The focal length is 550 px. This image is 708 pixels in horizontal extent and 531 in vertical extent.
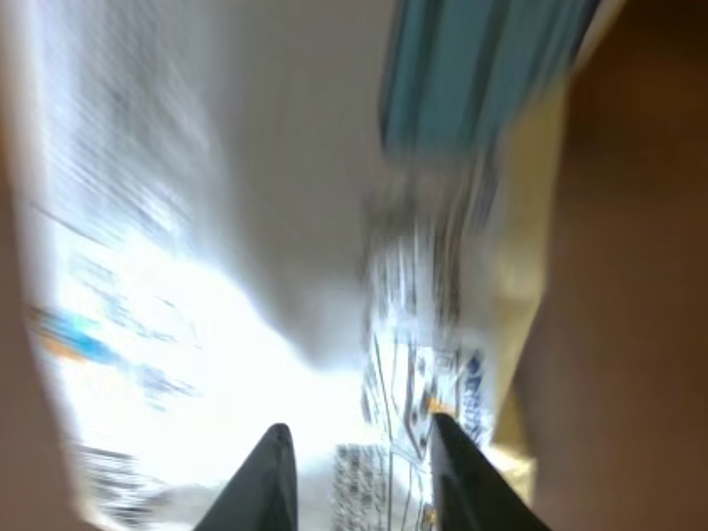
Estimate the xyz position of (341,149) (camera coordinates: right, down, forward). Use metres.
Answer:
(-0.003, -0.027, 0.127)

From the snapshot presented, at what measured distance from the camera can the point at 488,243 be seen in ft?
0.434

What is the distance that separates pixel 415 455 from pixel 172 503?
0.081 meters

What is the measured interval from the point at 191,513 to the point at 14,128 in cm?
12.2

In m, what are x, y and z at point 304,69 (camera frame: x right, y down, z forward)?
(-0.011, -0.044, 0.122)

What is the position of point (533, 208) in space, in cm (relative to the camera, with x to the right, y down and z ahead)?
(4.3, -1.4, 13.0)

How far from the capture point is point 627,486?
0.167 m

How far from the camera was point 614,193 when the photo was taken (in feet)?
0.439

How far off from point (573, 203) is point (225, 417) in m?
0.110

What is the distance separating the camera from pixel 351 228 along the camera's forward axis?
0.133 m

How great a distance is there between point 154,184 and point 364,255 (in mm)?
55

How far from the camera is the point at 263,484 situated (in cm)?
7.1

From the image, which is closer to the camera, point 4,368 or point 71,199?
point 71,199

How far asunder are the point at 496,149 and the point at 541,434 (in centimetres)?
8.7

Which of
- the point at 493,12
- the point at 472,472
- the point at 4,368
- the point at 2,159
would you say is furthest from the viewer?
the point at 4,368

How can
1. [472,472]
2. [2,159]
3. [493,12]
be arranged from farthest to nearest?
[2,159] > [493,12] > [472,472]

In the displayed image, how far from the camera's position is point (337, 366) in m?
0.144

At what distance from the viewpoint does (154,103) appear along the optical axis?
128mm

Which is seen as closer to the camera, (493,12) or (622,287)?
(493,12)

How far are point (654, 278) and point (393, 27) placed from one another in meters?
0.092

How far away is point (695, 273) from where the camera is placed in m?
0.141

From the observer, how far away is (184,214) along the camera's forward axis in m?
0.136

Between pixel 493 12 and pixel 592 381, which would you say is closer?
pixel 493 12
